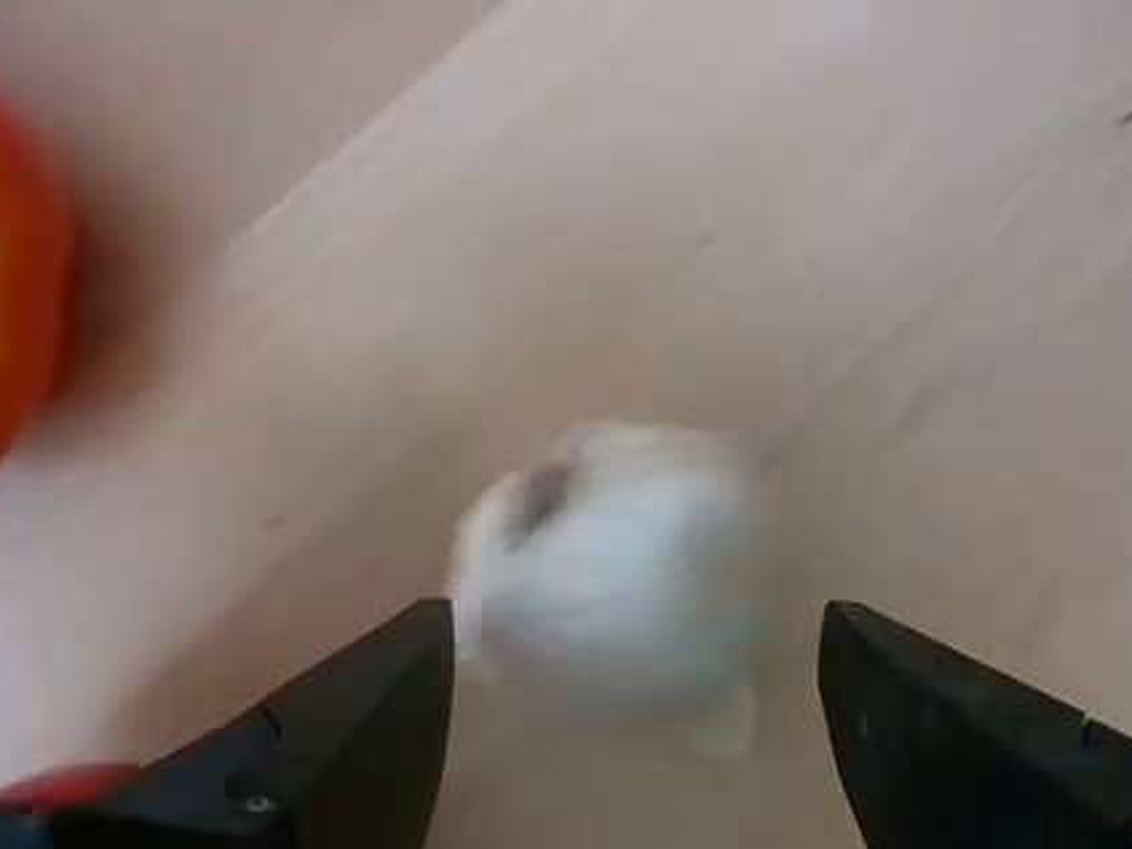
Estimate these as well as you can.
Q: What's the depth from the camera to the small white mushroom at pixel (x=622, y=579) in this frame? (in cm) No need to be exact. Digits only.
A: 14
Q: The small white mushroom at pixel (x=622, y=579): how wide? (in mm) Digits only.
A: 52
